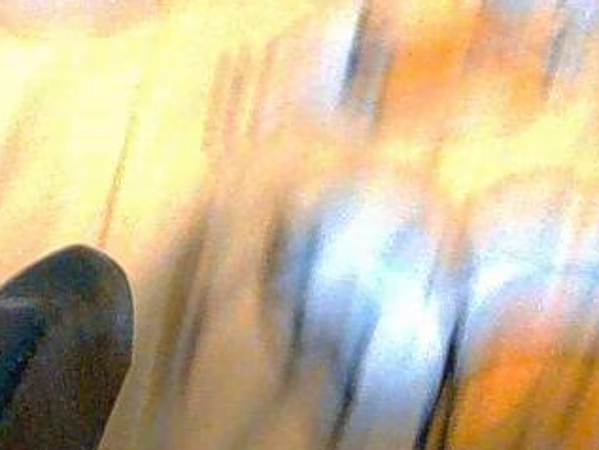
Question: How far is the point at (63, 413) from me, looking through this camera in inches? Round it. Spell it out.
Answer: Three inches

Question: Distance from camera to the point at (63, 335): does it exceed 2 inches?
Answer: Yep

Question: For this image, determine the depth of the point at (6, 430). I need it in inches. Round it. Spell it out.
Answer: Three inches

